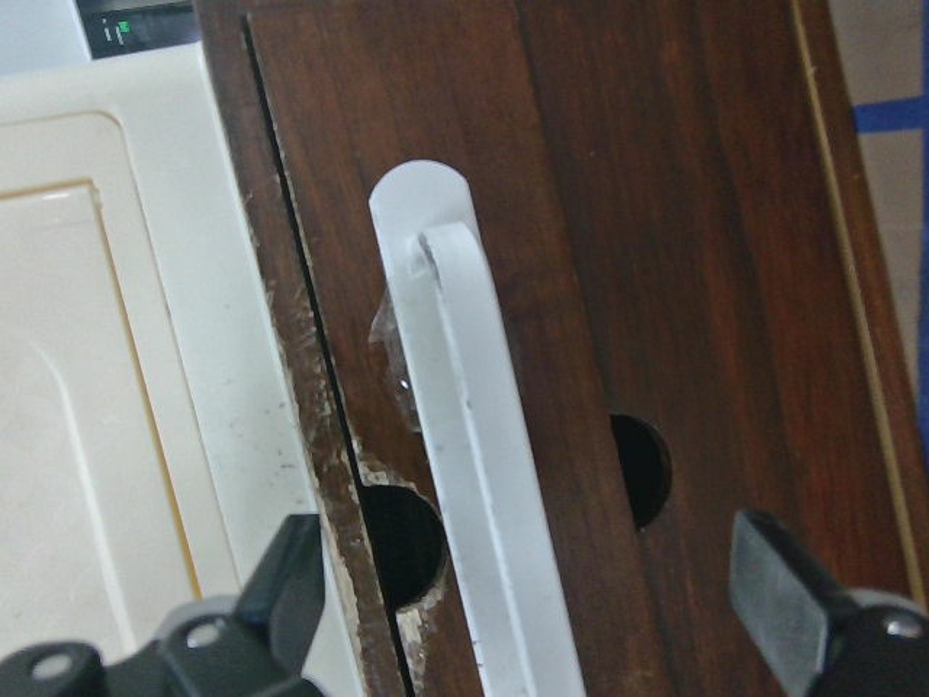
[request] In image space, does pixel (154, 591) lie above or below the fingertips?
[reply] Below
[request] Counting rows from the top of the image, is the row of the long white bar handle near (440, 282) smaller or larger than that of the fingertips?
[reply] Smaller
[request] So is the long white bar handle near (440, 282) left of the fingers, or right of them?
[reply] Left
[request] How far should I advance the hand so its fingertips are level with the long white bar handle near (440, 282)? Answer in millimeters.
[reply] 17 mm
